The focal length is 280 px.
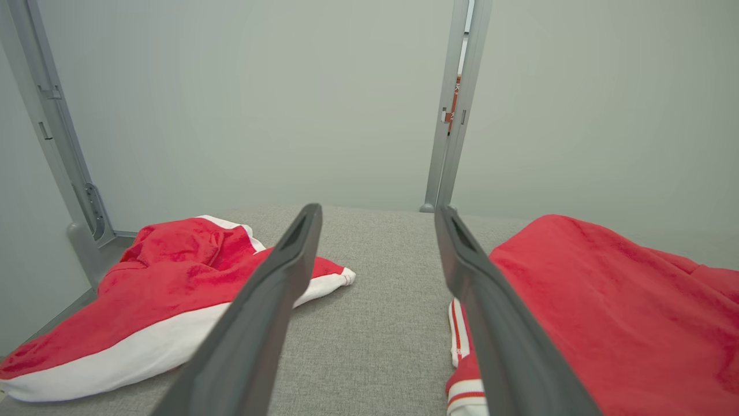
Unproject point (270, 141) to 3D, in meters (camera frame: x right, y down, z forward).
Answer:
(-0.255, -0.151, 0.730)

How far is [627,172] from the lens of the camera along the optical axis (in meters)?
0.721

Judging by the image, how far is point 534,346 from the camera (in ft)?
0.200

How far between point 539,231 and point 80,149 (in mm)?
1115

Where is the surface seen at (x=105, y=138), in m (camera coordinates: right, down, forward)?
(-0.718, -0.164, 0.741)

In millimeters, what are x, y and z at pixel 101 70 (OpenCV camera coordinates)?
(-662, -318, 665)

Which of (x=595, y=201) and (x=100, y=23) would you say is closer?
(x=100, y=23)

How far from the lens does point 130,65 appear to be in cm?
65.9

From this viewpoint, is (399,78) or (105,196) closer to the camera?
(399,78)

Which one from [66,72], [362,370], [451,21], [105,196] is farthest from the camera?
[105,196]

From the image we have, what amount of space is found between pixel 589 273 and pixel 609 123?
0.576 metres

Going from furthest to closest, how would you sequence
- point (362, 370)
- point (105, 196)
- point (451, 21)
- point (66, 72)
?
point (105, 196) > point (66, 72) > point (451, 21) > point (362, 370)

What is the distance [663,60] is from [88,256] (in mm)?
1379

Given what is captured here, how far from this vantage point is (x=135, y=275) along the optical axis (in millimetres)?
245

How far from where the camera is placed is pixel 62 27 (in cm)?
62.3

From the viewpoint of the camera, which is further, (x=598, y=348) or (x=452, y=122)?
(x=452, y=122)

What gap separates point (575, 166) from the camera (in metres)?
0.721

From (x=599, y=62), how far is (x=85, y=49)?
121.4 cm

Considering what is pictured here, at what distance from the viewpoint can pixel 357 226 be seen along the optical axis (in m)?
0.415

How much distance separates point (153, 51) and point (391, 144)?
612 millimetres

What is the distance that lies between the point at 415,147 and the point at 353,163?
0.169m

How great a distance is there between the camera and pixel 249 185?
786mm

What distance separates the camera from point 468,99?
0.669 m
